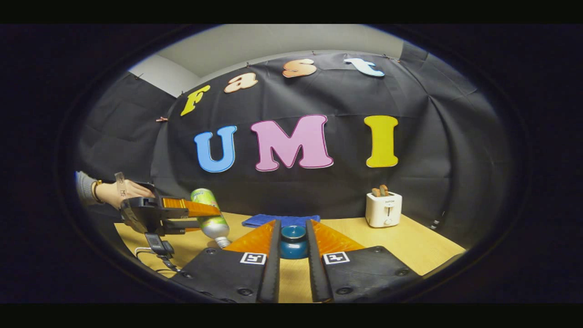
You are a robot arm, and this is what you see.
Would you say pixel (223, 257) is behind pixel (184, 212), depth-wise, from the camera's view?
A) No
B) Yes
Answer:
A
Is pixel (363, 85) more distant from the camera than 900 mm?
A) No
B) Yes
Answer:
A
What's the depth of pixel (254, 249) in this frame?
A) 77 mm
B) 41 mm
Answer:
A
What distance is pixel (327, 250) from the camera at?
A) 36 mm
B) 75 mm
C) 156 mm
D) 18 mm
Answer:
B
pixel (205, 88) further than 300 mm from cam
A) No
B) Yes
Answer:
B
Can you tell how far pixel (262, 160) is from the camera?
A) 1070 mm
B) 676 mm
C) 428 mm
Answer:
B
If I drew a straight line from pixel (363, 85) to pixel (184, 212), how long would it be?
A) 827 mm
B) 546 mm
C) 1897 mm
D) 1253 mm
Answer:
A
